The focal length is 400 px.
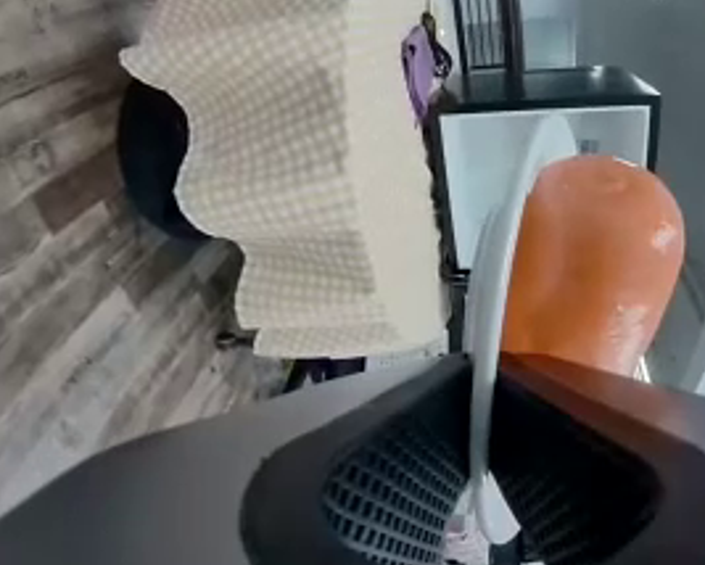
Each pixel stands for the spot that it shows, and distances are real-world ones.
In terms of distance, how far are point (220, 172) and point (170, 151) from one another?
51.4cm

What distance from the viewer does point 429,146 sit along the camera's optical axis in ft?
2.467

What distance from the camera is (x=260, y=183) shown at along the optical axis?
473 millimetres

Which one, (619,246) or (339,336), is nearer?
(619,246)

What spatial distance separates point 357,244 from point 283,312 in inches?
6.59

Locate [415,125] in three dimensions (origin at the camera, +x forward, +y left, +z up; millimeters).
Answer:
(670, -104, 277)

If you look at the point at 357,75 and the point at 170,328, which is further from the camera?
the point at 170,328

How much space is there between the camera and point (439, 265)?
0.866m

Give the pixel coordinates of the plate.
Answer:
(495, 278)

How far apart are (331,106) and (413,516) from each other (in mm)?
423

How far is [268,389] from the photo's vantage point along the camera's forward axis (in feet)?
5.161

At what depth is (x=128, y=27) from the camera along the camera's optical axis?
0.837 m

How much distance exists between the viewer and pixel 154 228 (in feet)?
3.342

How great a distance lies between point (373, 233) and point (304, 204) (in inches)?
3.90

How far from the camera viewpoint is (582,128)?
745 millimetres

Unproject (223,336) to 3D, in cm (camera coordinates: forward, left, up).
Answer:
(129.5, 39.1, -17.0)

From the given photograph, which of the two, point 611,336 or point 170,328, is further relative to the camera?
point 170,328

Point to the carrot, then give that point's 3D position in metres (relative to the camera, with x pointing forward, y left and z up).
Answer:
(595, 254), at (0.085, -0.057, 0.004)

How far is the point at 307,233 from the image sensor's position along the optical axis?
0.513m
